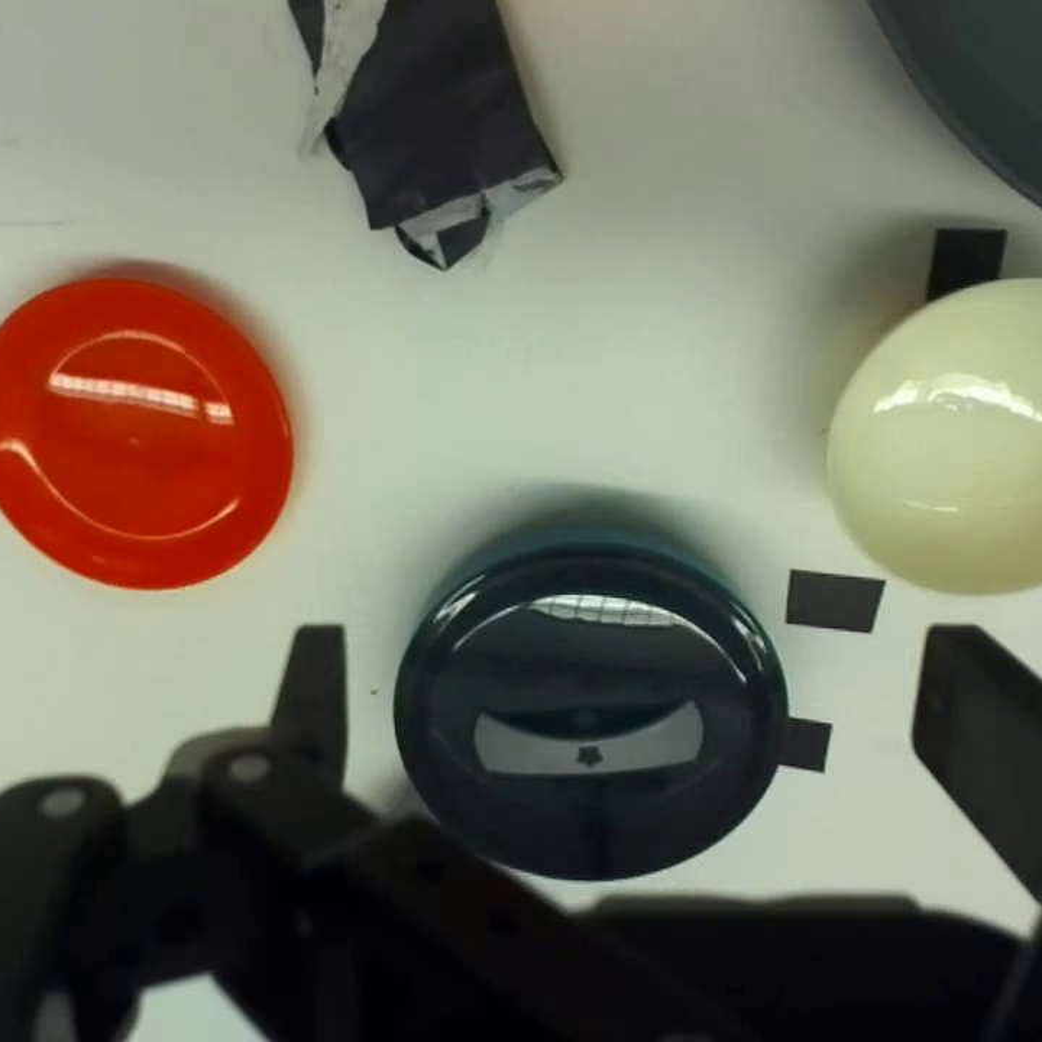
[INFO] the lidded pan width across: 11.4 cm
[INFO] estimated depth of the lidded pan: 30.6 cm
[INFO] the small plate z distance from camera: 29.8 cm
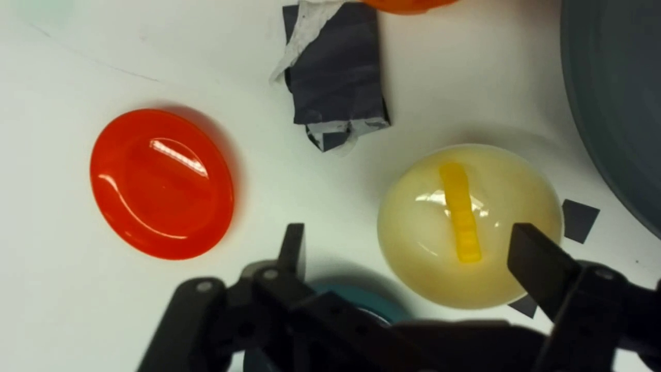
[INFO] the red dish width across: 9.7 cm
[INFO] estimated depth of the small plate: 18.5 cm
[INFO] the red dish z distance from camera: 23.9 cm
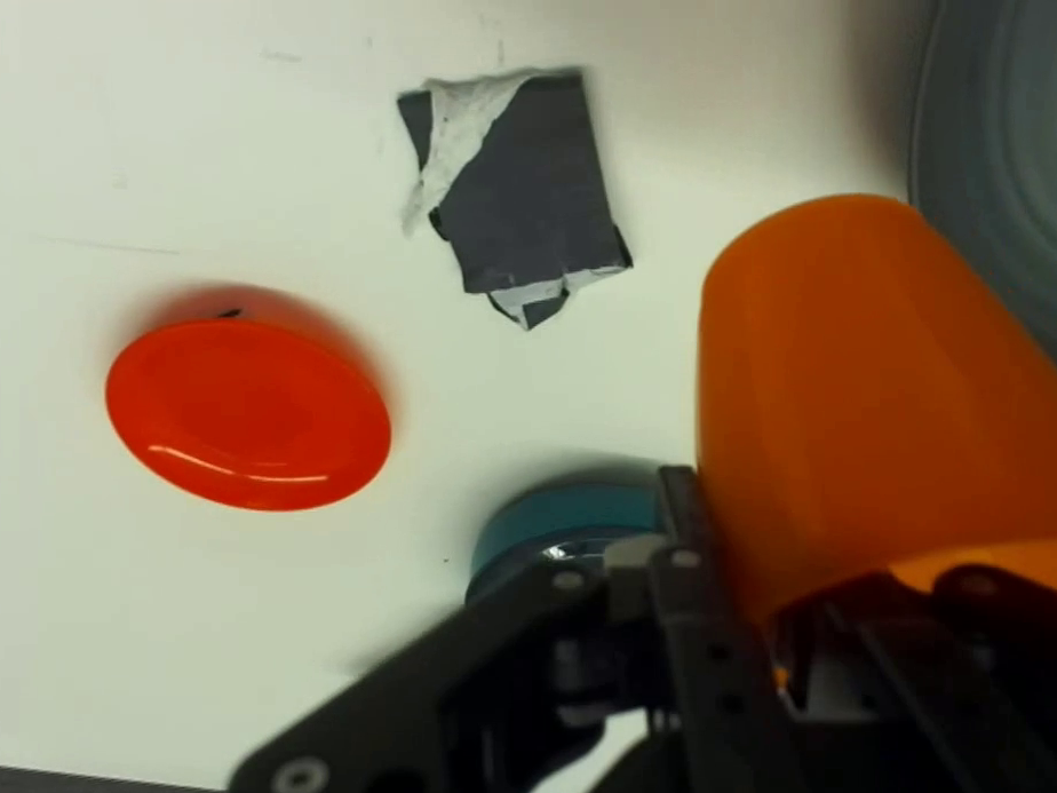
[INFO] estimated depth of the red dish: 29.8 cm
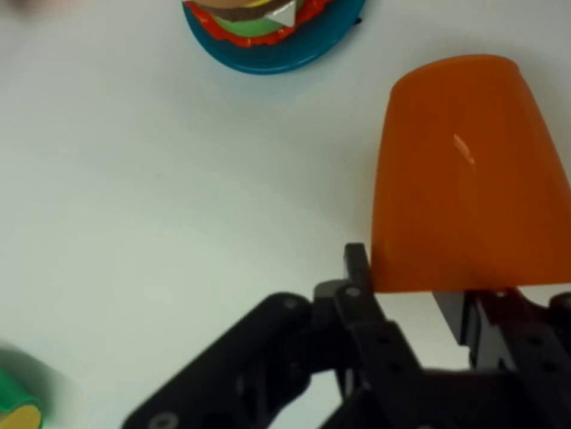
[INFO] estimated depth of the tipped orange plastic cup: 13.7 cm
